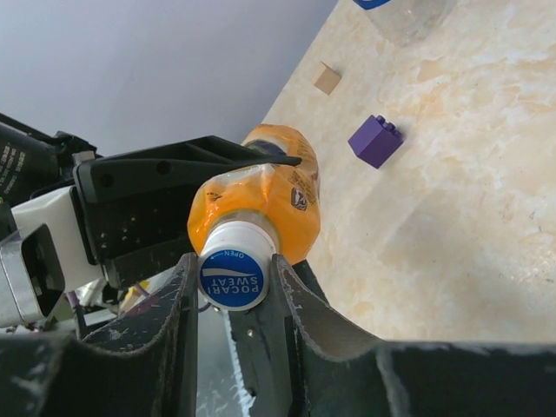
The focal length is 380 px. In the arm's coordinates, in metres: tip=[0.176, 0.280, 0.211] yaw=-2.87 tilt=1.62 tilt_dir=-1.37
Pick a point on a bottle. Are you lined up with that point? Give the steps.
Bottle: at (254, 213)
Spot straight below the gripper: (501, 376)
Offset right in the image ≈ 0.003 m
Offset up in the image ≈ 0.029 m
Image right, in the arm's axes = (cos(yaw), sin(yaw)) = (cos(-2.87), sin(-2.87)) = (-0.963, -0.268)
Image up, in the arm's axes = (-sin(yaw), cos(yaw)) = (0.268, -0.963)
Move = offset right × image right + offset up × image up = 0.003 × (-0.963, -0.268) + 0.029 × (0.268, -0.963) = (0.005, -0.029) m
Target = tip + move = (0.176, 0.280) + (0.005, -0.029) = (0.181, 0.251) m
Distance to move = √(0.005² + (-0.029)²) = 0.029 m
Lined up (within 0.02 m)? 0.029 ≥ 0.02, so no
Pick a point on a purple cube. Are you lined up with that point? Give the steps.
Purple cube: at (374, 141)
Spot straight below the gripper: (501, 376)
Offset right in the image ≈ 0.000 m
Offset up in the image ≈ 0.226 m
Image right, in the arm's axes = (cos(yaw), sin(yaw)) = (cos(-2.87), sin(-2.87)) = (-0.963, -0.268)
Image up, in the arm's axes = (-sin(yaw), cos(yaw)) = (0.268, -0.963)
Move = offset right × image right + offset up × image up = 0.000 × (-0.963, -0.268) + 0.226 × (0.268, -0.963) = (0.061, -0.218) m
Target = tip + move = (0.176, 0.280) + (0.061, -0.218) = (0.237, 0.062) m
Distance to move = √(0.061² + (-0.218)²) = 0.226 m
Lined up (within 0.02 m)? 0.226 ≥ 0.02, so no
